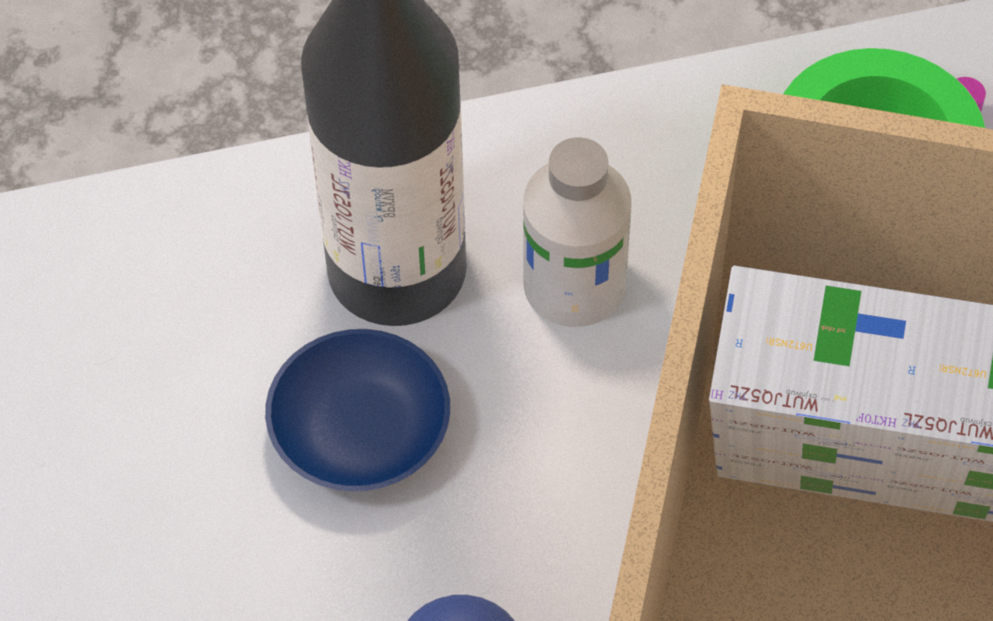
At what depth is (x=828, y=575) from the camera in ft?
4.140

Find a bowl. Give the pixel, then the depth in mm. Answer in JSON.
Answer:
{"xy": [358, 410], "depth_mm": 1312}

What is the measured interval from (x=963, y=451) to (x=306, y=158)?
468 mm

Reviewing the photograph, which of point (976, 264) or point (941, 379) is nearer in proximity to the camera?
point (941, 379)

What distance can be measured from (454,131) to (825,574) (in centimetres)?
29.0

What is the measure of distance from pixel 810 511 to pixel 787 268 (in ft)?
0.421

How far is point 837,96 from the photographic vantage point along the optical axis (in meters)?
1.374

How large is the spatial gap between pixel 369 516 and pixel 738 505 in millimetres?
189

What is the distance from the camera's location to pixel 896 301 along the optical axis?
1080mm

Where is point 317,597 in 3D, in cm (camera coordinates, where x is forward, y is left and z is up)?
(126.2, 9.0, -14.4)

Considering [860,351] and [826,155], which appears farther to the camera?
[826,155]

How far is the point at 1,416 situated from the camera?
1.317 meters

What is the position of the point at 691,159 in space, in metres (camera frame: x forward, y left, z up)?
(1.398, -0.109, 0.084)

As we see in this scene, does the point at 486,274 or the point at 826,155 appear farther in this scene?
the point at 486,274

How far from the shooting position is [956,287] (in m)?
1.231

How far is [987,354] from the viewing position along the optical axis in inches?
42.12

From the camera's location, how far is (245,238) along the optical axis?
137.3 cm

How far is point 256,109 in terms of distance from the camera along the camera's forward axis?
8.258 feet
